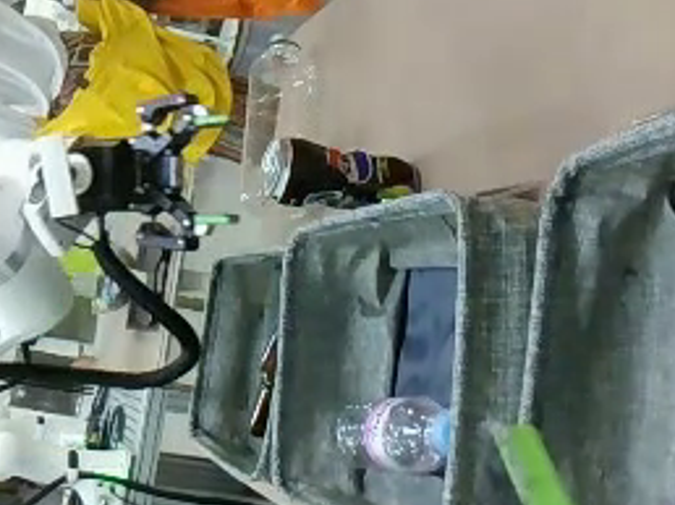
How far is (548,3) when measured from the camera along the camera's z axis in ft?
2.185

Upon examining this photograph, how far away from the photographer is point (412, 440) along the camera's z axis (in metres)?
0.654

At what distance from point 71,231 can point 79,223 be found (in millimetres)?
14

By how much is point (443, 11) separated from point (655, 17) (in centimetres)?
31.5

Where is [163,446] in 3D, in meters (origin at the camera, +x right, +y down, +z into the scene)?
(-0.475, 0.543, 2.574)

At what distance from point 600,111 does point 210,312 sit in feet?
2.104

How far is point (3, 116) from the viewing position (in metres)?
2.551

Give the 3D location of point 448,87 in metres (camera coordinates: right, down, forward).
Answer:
(0.097, -0.139, 0.800)

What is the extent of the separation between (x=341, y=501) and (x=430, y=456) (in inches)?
4.54

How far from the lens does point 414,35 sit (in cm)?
88.7

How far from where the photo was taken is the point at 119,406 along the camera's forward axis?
2.599 metres

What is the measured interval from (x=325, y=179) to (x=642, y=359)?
36.9 cm

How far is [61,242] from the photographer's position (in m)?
0.890

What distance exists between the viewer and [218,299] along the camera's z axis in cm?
110.4

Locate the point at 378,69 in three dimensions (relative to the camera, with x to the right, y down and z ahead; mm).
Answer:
(44, -187, 964)

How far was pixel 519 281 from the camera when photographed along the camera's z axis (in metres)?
0.535

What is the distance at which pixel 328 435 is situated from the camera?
78.5 cm

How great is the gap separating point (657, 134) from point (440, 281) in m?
0.340

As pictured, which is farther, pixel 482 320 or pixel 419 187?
pixel 419 187
